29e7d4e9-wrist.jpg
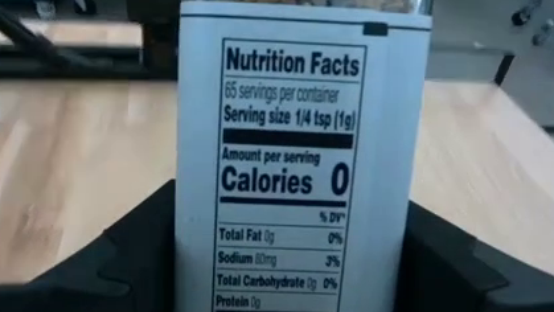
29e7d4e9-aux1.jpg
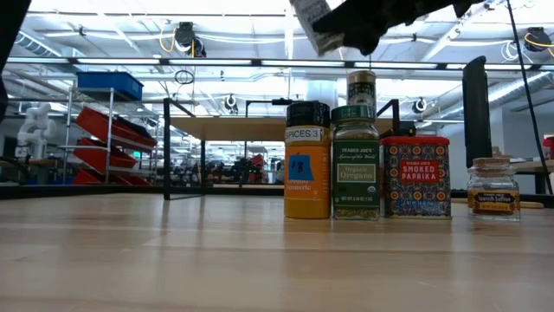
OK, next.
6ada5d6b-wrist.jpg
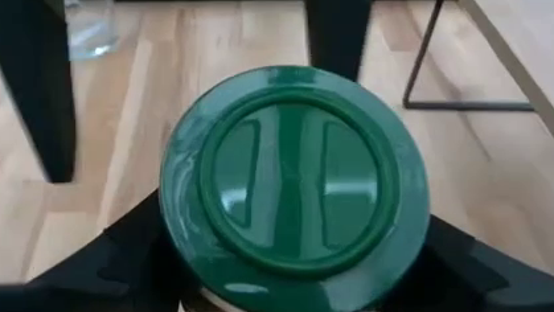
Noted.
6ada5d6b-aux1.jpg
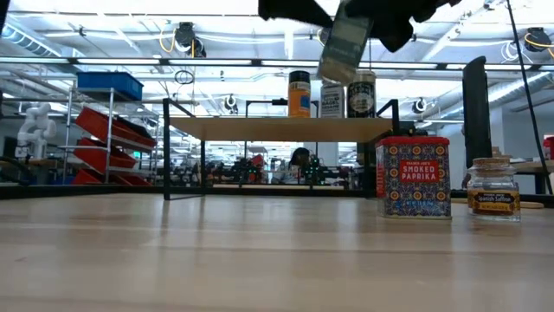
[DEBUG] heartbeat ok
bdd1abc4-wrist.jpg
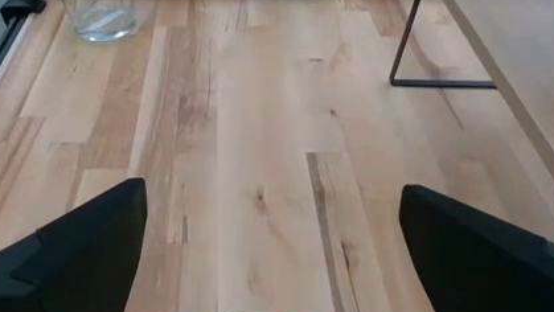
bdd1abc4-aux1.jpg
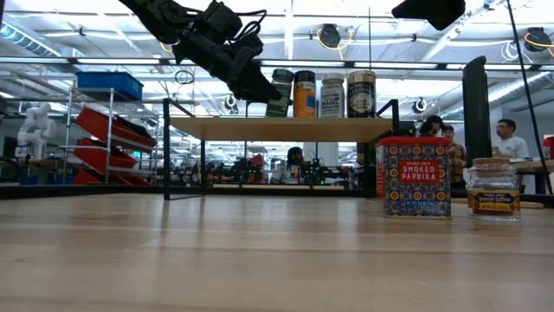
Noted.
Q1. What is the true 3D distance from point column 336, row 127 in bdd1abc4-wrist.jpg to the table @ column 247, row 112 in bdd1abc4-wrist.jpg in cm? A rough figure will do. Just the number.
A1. 10

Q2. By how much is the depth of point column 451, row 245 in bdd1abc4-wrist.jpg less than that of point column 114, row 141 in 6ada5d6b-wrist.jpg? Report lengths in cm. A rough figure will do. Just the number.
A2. 32

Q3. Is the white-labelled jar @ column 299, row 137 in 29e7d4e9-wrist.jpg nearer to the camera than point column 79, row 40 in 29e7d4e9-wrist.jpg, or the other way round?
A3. white-labelled jar @ column 299, row 137 in 29e7d4e9-wrist.jpg

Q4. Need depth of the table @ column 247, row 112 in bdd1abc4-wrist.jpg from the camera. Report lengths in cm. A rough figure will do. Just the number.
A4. 48

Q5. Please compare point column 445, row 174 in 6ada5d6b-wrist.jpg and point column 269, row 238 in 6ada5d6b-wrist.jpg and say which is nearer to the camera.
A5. point column 269, row 238 in 6ada5d6b-wrist.jpg

